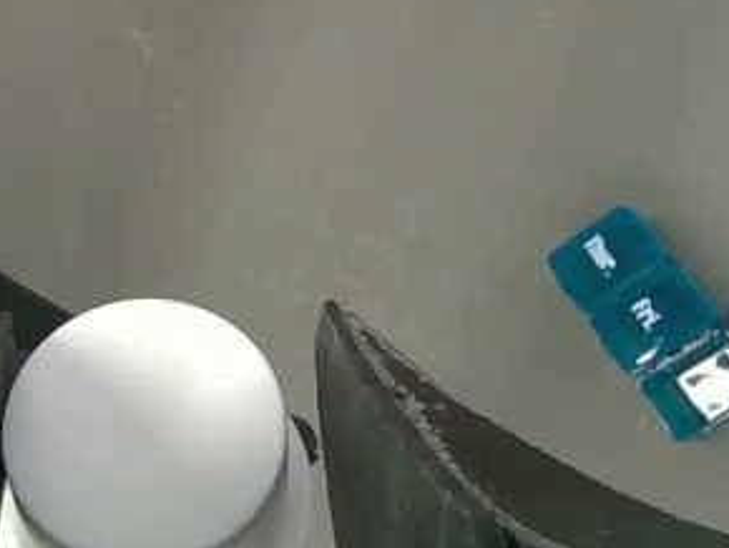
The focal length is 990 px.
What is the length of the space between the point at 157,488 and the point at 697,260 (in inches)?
13.02

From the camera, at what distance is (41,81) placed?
1.965ft

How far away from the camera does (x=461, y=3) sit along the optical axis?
0.480m

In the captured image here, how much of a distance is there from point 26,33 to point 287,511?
545 millimetres

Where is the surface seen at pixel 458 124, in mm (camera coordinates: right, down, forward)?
(43, -70, 470)

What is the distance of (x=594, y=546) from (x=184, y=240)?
0.470m

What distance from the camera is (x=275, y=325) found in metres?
0.495

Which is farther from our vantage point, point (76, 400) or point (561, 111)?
point (561, 111)

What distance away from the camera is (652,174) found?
0.430 meters

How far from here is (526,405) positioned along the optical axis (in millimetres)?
436

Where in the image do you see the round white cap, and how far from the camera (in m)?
[147,441], 0.130 m

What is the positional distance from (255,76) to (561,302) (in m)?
0.204

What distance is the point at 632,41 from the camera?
17.42 inches

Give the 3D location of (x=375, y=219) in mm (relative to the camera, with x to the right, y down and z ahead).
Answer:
(4, -26, 481)

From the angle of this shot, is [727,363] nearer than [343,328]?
No

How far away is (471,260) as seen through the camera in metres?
0.457

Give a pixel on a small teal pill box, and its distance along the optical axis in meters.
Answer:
(697,323), 0.391 meters

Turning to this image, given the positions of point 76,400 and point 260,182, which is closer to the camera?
point 76,400

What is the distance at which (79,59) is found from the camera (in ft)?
1.928
